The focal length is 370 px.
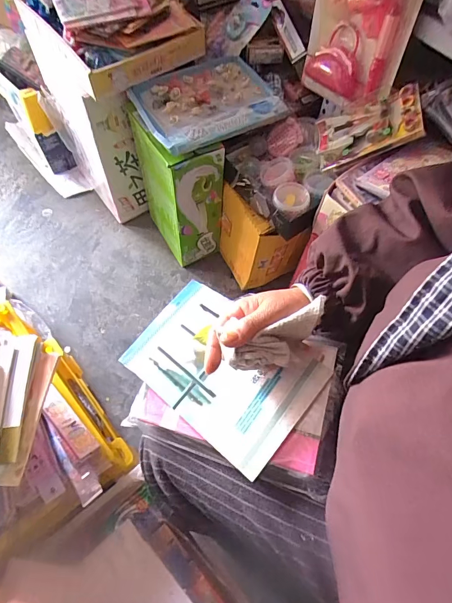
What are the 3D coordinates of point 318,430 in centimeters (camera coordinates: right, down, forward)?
(9.6, 13.3, 37.7)

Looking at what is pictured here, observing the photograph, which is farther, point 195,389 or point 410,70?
point 410,70

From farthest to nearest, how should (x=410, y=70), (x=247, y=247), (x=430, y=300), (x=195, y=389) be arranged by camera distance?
(x=247, y=247) → (x=410, y=70) → (x=195, y=389) → (x=430, y=300)

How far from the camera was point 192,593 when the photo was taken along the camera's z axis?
1.325 feet

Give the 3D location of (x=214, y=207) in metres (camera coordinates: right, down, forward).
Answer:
(-0.025, -0.211, 0.816)

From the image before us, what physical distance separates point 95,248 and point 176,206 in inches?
13.22

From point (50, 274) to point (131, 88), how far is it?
1.626 feet

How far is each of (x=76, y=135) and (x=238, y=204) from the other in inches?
18.36

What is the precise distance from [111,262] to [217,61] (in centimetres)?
52.3

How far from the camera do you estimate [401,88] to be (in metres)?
0.612

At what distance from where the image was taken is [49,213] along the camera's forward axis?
1.013m

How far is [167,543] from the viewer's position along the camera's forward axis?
0.434 meters

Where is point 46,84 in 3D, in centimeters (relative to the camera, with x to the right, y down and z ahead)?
(-40.6, -49.1, 82.8)

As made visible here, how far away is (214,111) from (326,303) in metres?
0.515

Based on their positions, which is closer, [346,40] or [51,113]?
[346,40]

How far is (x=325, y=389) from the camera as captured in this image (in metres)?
0.390

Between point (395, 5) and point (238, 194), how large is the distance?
0.381 m

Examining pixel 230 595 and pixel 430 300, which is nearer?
pixel 430 300

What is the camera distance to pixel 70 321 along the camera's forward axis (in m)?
0.879

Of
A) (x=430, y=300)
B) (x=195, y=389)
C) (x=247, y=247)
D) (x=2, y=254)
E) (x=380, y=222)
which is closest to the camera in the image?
(x=430, y=300)

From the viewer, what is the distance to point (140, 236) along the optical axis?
995 millimetres

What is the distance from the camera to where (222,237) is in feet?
3.035

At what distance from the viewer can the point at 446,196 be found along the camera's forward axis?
0.345 metres
